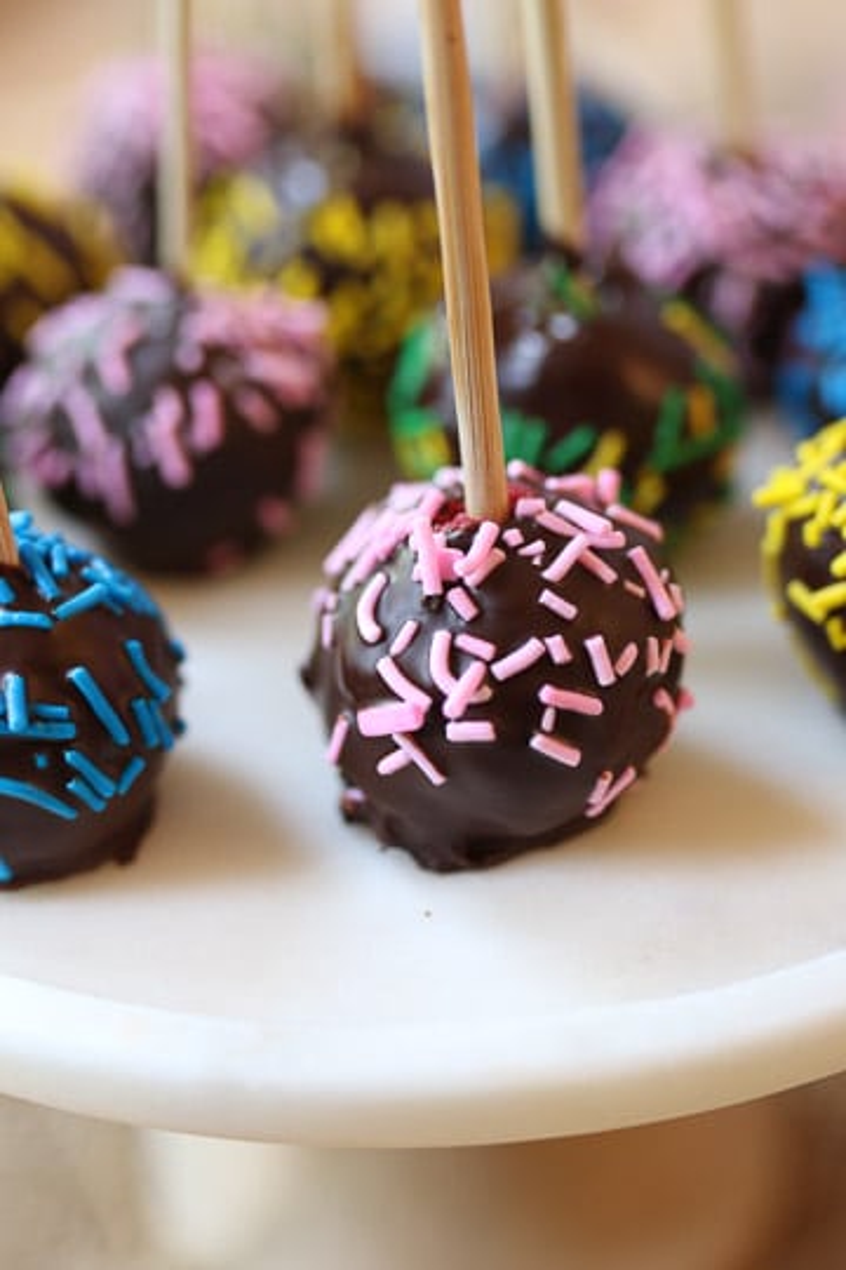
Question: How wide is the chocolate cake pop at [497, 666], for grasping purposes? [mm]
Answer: 36 mm

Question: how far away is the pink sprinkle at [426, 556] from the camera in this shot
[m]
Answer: 0.242 m

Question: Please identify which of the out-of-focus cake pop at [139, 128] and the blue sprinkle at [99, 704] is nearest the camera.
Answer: the blue sprinkle

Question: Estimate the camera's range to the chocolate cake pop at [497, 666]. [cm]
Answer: 23.9 cm

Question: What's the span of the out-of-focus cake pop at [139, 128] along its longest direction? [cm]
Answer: 3.5 cm

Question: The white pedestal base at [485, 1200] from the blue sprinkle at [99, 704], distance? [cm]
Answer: 6.7 cm

